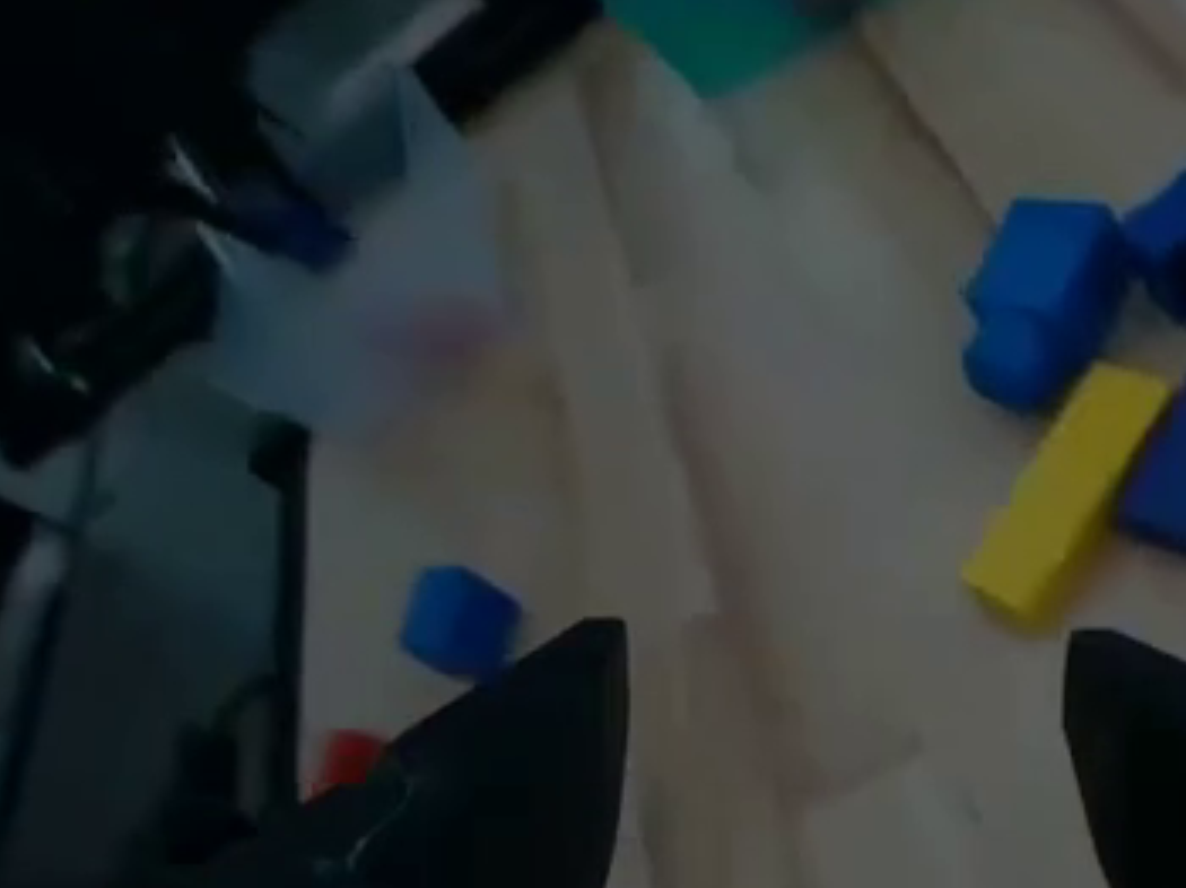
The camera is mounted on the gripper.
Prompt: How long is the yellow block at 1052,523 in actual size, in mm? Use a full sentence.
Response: Measured end to end, the yellow block at 1052,523 is approximately 76 mm.

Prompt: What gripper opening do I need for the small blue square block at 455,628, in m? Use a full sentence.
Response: Measured across, the small blue square block at 455,628 comes to 0.037 m.

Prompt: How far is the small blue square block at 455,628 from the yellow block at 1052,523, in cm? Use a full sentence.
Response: From the small blue square block at 455,628 to the yellow block at 1052,523 it is 20.7 cm.

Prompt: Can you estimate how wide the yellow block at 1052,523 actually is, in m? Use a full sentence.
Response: The real-world width of the yellow block at 1052,523 is close to 0.024 m.

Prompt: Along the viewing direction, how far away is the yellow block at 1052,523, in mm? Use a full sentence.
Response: From where the picture was taken, the yellow block at 1052,523 is about 293 mm away.

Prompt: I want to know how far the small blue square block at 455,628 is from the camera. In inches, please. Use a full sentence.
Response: Along the camera's viewing axis, the small blue square block at 455,628 is 15.0 in out.

